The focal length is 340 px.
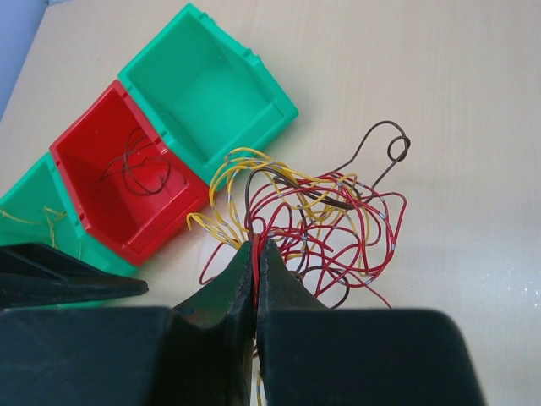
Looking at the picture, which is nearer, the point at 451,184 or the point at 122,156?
the point at 451,184

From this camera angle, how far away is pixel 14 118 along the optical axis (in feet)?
1.97

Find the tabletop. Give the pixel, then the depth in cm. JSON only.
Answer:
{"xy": [473, 101], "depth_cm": 30.6}

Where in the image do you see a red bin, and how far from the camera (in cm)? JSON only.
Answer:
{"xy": [80, 182], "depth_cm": 38.2}

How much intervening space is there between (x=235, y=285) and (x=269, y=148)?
0.29 m

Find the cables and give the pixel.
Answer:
[313,211]

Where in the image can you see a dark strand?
(139, 169)

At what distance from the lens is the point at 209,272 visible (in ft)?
1.17

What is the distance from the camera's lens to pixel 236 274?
102mm

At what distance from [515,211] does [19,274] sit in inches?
13.67

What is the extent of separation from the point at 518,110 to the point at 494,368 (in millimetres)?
215

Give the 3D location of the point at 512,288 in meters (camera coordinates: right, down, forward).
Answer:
(0.185, 0.064, 0.254)

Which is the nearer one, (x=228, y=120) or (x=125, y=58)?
(x=228, y=120)

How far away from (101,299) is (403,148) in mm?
279

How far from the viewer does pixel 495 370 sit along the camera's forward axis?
24.4 centimetres

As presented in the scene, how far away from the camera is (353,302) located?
295 millimetres

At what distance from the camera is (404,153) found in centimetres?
31.3

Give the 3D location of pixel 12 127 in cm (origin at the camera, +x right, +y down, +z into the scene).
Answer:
(-46.6, -14.1, 59.3)

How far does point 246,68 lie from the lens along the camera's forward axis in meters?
0.35

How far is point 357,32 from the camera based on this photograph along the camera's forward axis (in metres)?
0.38

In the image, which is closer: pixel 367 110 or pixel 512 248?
pixel 512 248
